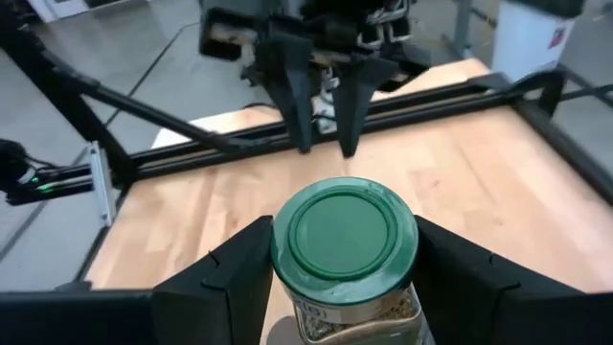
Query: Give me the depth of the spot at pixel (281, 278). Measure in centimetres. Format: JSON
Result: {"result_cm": 8.9}
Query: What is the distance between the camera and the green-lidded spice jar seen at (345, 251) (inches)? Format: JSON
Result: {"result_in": 3.5}
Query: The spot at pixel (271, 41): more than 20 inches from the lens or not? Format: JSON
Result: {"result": false}
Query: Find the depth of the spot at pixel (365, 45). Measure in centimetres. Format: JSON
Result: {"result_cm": 23.5}
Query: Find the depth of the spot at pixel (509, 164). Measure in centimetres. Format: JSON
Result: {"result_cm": 44.7}
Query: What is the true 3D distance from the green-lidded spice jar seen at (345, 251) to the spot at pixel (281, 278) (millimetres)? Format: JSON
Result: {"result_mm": 20}
